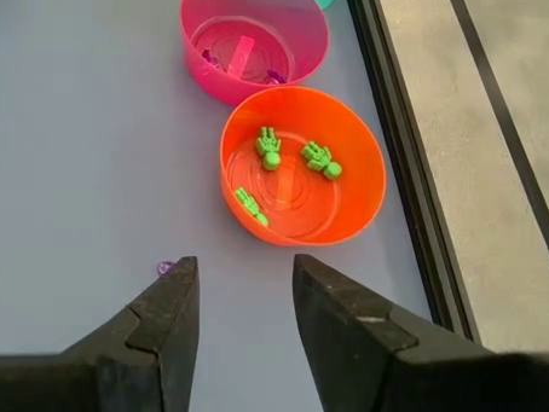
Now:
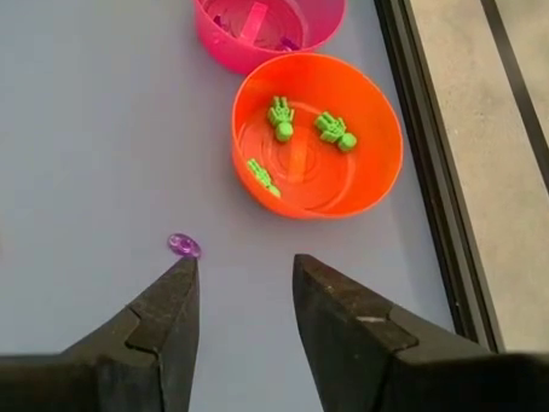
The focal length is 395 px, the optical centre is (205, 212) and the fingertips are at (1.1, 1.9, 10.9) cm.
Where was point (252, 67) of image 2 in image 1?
[240, 99]
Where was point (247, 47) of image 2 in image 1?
[234, 80]
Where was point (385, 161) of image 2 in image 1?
[369, 189]
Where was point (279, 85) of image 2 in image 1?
[267, 116]
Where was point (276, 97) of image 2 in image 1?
[263, 127]
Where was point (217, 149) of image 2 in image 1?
[206, 178]
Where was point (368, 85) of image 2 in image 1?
[351, 116]
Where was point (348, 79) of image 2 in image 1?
[333, 110]
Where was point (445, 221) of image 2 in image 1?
[429, 247]
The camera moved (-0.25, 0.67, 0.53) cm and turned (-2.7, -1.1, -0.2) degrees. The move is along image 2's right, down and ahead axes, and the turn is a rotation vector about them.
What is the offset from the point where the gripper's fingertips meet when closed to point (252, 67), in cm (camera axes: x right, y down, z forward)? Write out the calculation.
Same point in image 1: (240, 99)
Lens distortion: small, but the shift is too small to rely on once the turn is undone
Depth by eye ≈ 29.4 cm
Right of the camera = (x − centre x) × depth / focal length = (252 − 205) × 29.4 / 395 = 3.5 cm
Down from the camera = (y − centre y) × depth / focal length = (67 − 212) × 29.4 / 395 = -10.8 cm
Offset = (right, down, depth) − fingertips = (3.5, -10.8, 29.4) − (1.1, 1.9, 10.9) = (2.4, -12.7, 18.5) cm
Is that point where the fingertips would close? no
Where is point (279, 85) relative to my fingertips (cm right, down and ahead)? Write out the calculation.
Same point in image 1: (267, 116)
Lens distortion: small
Without the rotation = (267, 116) rotated by (2.7, 1.1, 0.2) degrees = (276, 96)
Disparity in y = 96 − 85 = 11 px
Pixels from centre = 96 − 212 = -116 px
Depth = (focal length × move down − pixels from centre × move ahead) / disparity = (395 × 0.67 − (-116) × 0.53) / 11 = (264.65 − (-61.48)) / 11 = 326.13 / 11 = 29.6 cm
Right of the camera = (x − centre x) × depth / focal length = (279 − 205) × 29.6 / 395 = 5.5 cm
Down from the camera = (y − centre y) × depth / focal length = (85 − 212) × 29.6 / 395 = -9.5 cm
Offset = (right, down, depth) − fingertips = (5.5, -9.5, 29.6) − (1.1, 1.9, 10.9) = (4.4, -11.4, 18.7) cm
Is that point where the fingertips would close? no
